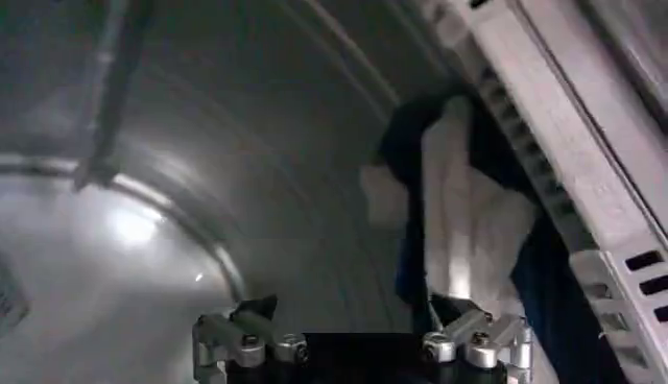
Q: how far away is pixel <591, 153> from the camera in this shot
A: 6.4 in
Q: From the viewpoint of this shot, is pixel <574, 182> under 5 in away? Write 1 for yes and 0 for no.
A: 0
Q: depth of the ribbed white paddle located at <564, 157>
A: 6.5 in
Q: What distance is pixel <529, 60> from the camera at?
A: 6.6 in
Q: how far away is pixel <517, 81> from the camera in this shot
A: 6.7 in
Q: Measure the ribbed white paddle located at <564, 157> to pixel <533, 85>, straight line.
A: 1.5 in
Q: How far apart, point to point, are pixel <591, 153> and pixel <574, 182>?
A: 0.6 in
